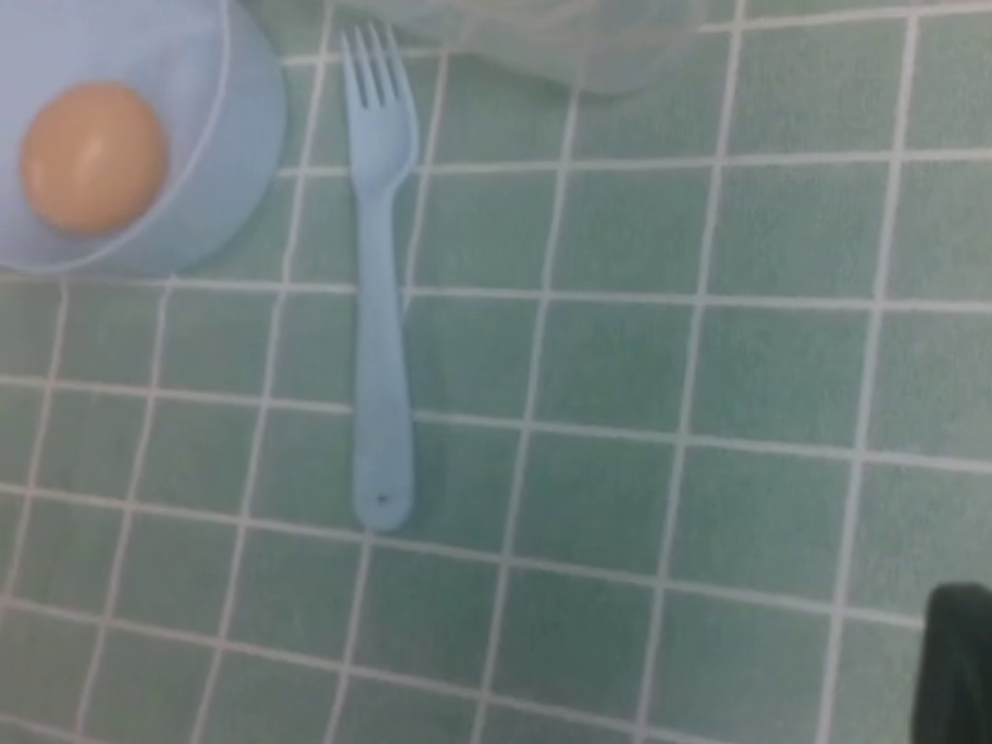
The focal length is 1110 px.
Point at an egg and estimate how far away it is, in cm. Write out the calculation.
Pixel: (96, 142)
Edge pixels: (94, 83), (94, 234)
Size in the image = 234 - 83 = 151 px
Real size ~ 4.9 cm
Depth = focal length * real size / size in the image = 1110 * 4.9 / 151 = 36.0 cm
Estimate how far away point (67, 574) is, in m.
0.386
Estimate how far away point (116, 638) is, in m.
0.374
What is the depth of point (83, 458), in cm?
39.1
